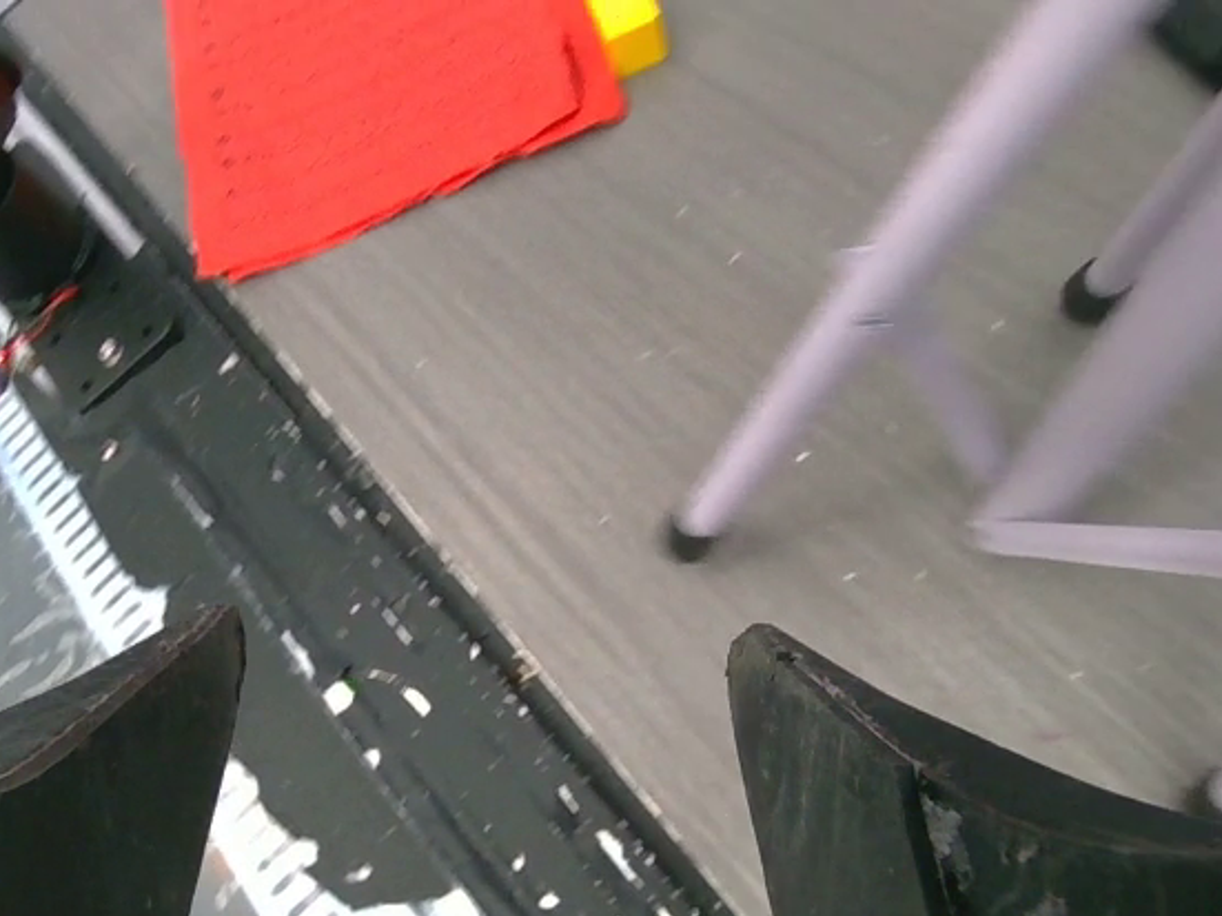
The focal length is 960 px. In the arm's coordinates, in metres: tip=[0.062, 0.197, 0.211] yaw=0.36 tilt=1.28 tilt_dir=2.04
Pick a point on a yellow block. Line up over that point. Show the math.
Yellow block: at (642, 49)
Spot straight below the gripper: (682, 793)
Error right in the image ≈ 0.005 m (as if seen from straight overhead; perspective puts the point's pixel left of the landing spot)
Error up in the image ≈ 0.328 m
Image right, in the arm's axes = (cos(yaw), sin(yaw)) = (cos(0.36), sin(0.36)) = (0.936, 0.352)
Image up, in the arm's axes = (-sin(yaw), cos(yaw)) = (-0.352, 0.936)
Move = error right · image right + error up · image up = 0.005 · (0.936, 0.352) + 0.328 · (-0.352, 0.936) = (-0.111, 0.309) m
Goal = tip + move = (0.062, 0.197) + (-0.111, 0.309) = (-0.049, 0.506) m
Distance to move = √((-0.111)² + 0.309²) = 0.328 m
Lined up before the move (within 0.02 m)? 0.328 ≥ 0.02, so no
